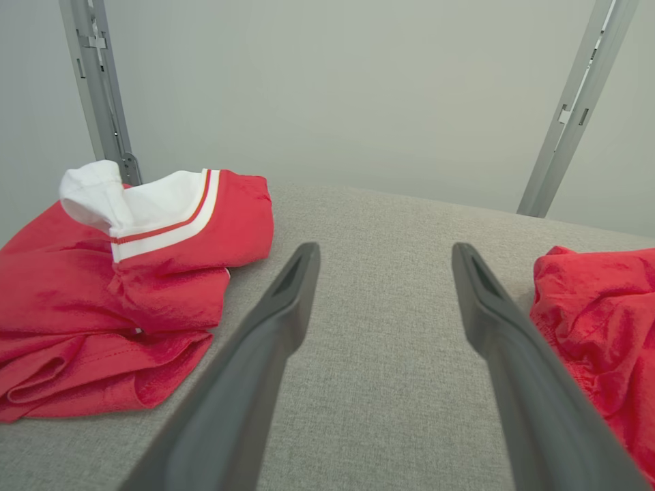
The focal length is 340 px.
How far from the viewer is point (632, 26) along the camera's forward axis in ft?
1.72

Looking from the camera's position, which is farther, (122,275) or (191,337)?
(191,337)

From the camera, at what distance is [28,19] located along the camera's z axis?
0.54 m

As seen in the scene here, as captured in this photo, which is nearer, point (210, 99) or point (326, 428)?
point (326, 428)

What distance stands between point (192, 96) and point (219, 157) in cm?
14.5

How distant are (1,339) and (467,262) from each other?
0.894 ft

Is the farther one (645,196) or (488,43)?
(645,196)

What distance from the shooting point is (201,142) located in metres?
0.83

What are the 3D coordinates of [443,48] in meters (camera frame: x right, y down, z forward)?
(0.228, -0.390, 0.617)

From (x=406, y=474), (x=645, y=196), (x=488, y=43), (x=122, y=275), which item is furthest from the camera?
(x=645, y=196)

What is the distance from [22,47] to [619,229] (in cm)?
123.9

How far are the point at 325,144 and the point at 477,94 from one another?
0.34 metres

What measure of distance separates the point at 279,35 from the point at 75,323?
655 millimetres

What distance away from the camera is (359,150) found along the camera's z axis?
76.0cm

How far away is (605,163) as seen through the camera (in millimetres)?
657

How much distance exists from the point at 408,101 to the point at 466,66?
13.3cm

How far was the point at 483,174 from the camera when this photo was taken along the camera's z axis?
0.73 metres

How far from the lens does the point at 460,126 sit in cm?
68.5

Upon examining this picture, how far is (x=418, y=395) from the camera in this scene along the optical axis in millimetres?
218

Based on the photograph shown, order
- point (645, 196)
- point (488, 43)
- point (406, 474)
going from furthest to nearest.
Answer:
1. point (645, 196)
2. point (488, 43)
3. point (406, 474)

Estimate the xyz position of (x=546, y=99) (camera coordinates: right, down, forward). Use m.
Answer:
(0.451, -0.303, 0.621)

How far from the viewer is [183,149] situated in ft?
2.79

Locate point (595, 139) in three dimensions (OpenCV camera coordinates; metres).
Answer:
(0.578, -0.230, 0.638)
